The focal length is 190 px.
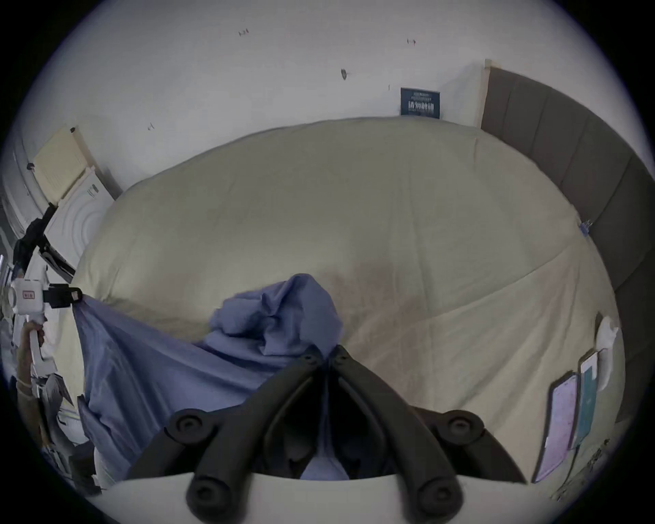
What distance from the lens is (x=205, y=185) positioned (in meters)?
0.442

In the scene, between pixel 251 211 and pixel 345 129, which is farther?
pixel 345 129

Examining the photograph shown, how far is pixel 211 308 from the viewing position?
22.8cm

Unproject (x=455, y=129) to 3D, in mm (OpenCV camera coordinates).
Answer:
(454, -468, 480)

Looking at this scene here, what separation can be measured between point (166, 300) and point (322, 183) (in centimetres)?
34.6

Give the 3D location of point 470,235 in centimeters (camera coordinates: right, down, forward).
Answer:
(20.9, -3.9, 23.2)

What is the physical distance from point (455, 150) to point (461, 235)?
0.324 meters

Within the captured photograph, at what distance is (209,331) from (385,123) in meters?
0.741

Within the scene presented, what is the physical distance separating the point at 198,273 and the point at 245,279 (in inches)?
3.72

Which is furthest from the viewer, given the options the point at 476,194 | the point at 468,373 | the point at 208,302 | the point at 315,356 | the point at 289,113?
the point at 289,113

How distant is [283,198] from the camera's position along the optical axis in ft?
1.100

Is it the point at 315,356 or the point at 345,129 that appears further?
the point at 345,129

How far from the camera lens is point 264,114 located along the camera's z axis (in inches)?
24.86

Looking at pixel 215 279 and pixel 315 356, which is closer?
pixel 315 356

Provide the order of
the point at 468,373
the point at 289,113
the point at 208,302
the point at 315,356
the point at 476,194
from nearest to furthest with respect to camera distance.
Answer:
1. the point at 315,356
2. the point at 468,373
3. the point at 208,302
4. the point at 476,194
5. the point at 289,113

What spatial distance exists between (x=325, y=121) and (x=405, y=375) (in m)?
0.819

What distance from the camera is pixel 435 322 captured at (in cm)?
18.2

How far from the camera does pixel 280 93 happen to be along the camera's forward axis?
0.563 meters

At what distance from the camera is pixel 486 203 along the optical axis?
0.853 feet

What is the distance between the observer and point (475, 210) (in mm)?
256

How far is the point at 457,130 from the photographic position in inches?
18.77

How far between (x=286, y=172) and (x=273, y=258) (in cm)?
23.6

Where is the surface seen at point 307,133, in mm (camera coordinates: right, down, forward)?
(-66, -422, 547)
